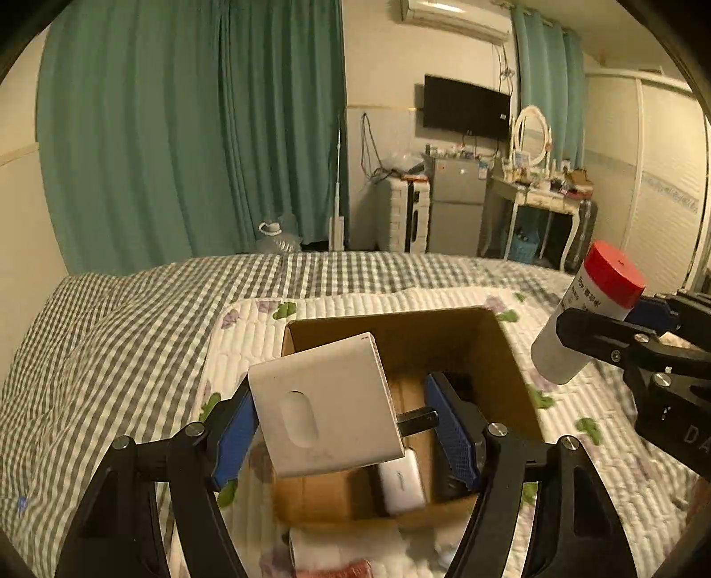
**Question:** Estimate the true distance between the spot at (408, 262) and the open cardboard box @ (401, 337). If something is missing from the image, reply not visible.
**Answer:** Best guess: 27.3 cm.

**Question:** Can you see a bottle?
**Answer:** Yes

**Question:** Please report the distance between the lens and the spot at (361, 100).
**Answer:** Somewhere near 169.3 cm.

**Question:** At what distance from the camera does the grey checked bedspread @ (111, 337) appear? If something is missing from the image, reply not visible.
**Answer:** The grey checked bedspread @ (111, 337) sits about 26.2 cm away.

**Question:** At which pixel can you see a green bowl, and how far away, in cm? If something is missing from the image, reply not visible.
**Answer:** not visible

